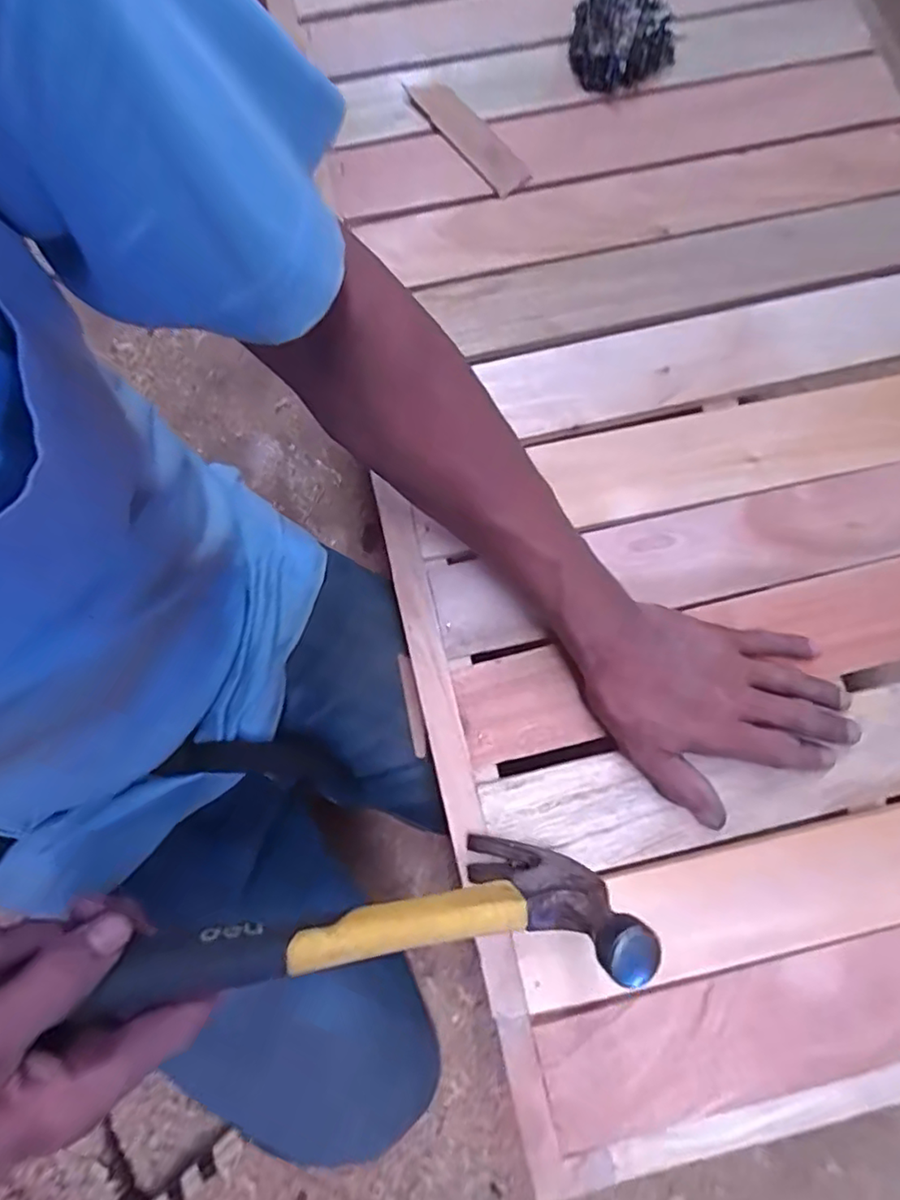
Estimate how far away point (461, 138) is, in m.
0.531
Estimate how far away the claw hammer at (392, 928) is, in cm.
30.4
